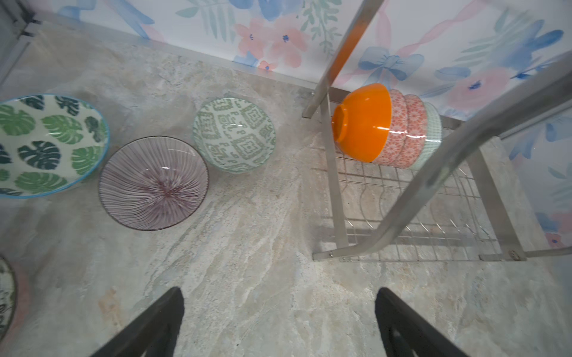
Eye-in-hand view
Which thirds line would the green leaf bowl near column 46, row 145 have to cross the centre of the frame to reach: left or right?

Right.

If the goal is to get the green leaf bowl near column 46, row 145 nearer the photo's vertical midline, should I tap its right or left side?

Left.

